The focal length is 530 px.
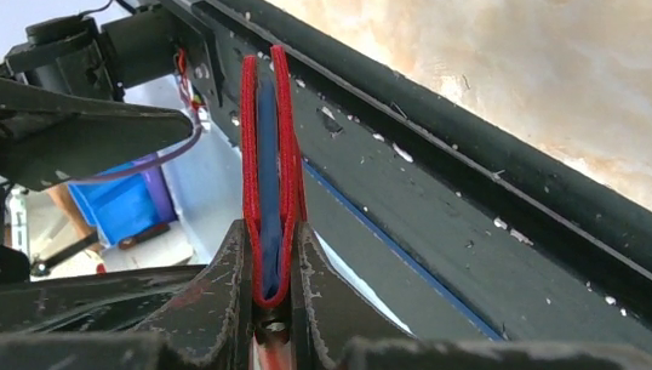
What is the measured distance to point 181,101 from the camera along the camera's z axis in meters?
0.595

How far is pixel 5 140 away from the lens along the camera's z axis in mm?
176

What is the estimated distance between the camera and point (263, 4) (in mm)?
343

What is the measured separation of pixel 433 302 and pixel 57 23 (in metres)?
0.365

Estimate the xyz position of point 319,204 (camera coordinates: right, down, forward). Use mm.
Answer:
(-5, 13, 349)

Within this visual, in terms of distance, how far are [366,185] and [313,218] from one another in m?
0.089

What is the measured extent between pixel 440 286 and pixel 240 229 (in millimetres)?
162

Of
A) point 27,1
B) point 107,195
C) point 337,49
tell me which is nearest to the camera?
point 337,49

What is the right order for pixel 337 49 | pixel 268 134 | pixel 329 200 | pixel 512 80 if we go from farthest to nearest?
pixel 329 200 → pixel 337 49 → pixel 512 80 → pixel 268 134

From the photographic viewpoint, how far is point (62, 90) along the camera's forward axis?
1.361ft

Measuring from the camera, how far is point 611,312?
7.12 inches

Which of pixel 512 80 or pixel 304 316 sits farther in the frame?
pixel 512 80

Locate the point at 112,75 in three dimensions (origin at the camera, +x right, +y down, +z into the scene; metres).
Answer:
(-0.190, -0.097, 0.449)

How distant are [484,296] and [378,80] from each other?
11.5 cm

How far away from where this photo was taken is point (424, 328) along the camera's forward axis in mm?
293

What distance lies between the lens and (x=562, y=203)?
20.1 centimetres

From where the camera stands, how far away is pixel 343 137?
292 mm

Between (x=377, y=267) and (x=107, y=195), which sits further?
(x=107, y=195)

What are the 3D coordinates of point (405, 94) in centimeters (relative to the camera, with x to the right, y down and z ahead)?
(3.9, -4.5, 25.8)

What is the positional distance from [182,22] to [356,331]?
414 mm

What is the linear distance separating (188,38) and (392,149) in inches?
10.31

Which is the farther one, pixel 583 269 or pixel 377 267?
pixel 377 267

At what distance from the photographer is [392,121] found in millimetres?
264
